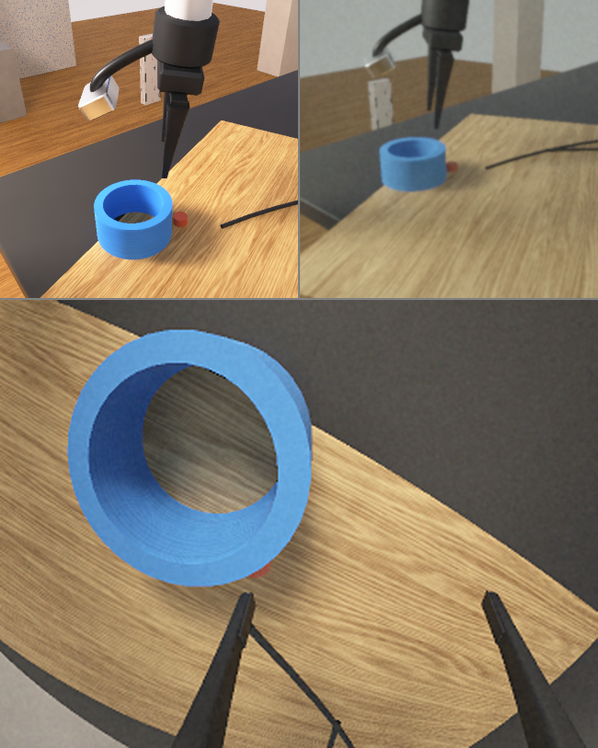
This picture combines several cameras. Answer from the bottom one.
| depth of point (399,523) | 0.17 m |
| depth to point (434,457) | 0.16 m |
| distance camera to point (373,636) | 0.21 m |
| farther target (point (388,428), point (588,544)) | point (588,544) |
| estimated 3D distance, point (388,428) to point (588,544) | 0.17 m |
| sensor-to-point (319,629) distance | 0.21 m |
| true distance point (434,457) to point (399,523) | 0.04 m |
| measured distance point (373,636) to point (319,629) | 0.04 m |
